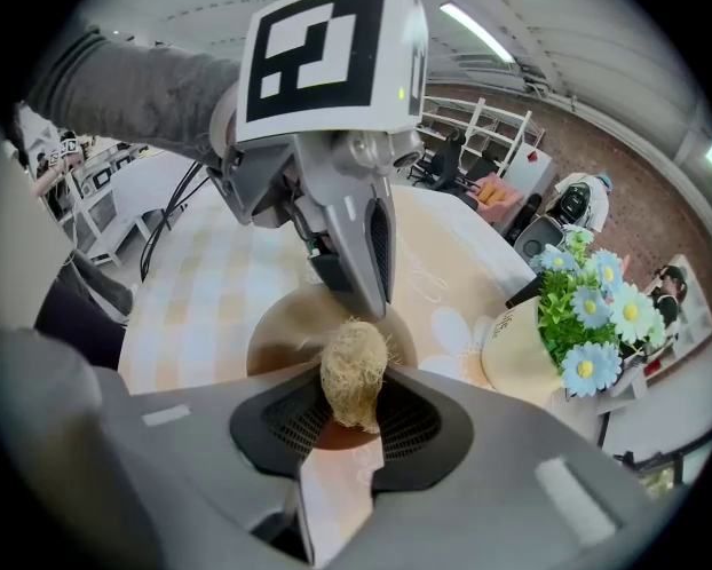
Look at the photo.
### Quick one: point <326, 227> nearer the lens than point <199, 329>?
Yes

### Which has the larger depth value, point <514, 228> or the brown bowl at <281, 330>? Answer in a sentence.
In this photo, of point <514, 228> and the brown bowl at <281, 330>, the more distant one is point <514, 228>.

### Is point <396, 420> in front of point <290, 314>, as seen from the camera?
Yes

### What is the direct line distance between the brown bowl at <281, 330> and point <514, 228>, in cm? Answer in a sentence.
The straight-line distance between the brown bowl at <281, 330> and point <514, 228> is 304.7 cm.

### How far is point <387, 264> from where the picture was taken, in cm? Answer in a sentence.
The z-distance from the camera to point <387, 264> is 13.6 cm.

### Tell me the distance from the viewpoint to point <382, 425>. Give it in cm. Answer in a sentence.
Along the camera's viewing axis, point <382, 425> is 8.0 cm out.

### Give the 3D distance separating point <396, 420> and point <387, 264>. Give it in cm. Answer in a sentence.
The 3D distance between point <396, 420> and point <387, 264> comes to 10.5 cm.

